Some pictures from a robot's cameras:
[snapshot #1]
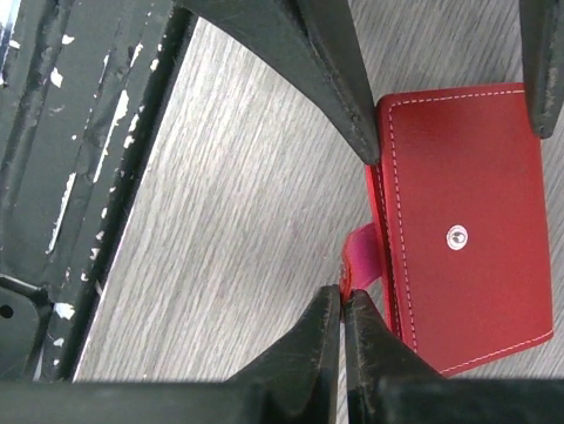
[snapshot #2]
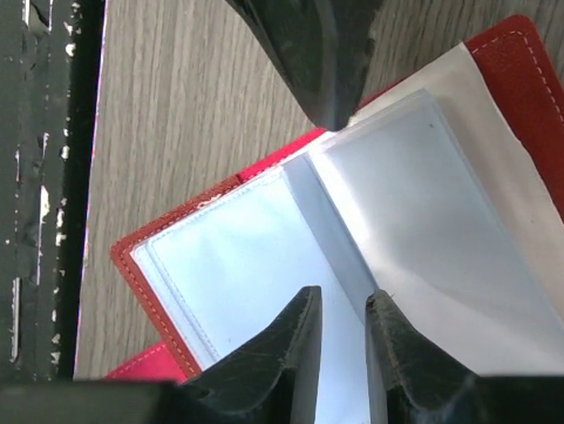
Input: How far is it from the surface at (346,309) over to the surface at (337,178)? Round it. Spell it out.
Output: Five centimetres
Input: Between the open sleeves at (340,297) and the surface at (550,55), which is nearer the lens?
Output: The surface at (550,55)
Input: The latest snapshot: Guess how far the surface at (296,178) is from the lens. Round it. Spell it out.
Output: Seventeen centimetres
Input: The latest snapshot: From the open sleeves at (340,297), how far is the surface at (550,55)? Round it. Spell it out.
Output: Ten centimetres
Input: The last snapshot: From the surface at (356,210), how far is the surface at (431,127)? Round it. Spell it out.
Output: Three centimetres
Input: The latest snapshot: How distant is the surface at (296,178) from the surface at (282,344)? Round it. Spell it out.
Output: Eight centimetres
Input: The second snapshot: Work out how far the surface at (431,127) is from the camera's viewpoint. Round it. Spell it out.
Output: Fourteen centimetres
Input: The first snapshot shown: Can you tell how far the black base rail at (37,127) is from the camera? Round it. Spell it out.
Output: Twenty-three centimetres
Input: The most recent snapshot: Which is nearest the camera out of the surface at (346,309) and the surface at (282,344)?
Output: The surface at (282,344)
